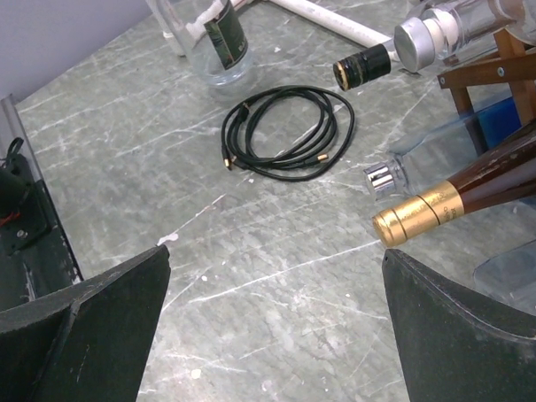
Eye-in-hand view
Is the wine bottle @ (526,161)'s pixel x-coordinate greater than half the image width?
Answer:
yes
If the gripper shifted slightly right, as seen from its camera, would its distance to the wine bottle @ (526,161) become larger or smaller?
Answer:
smaller
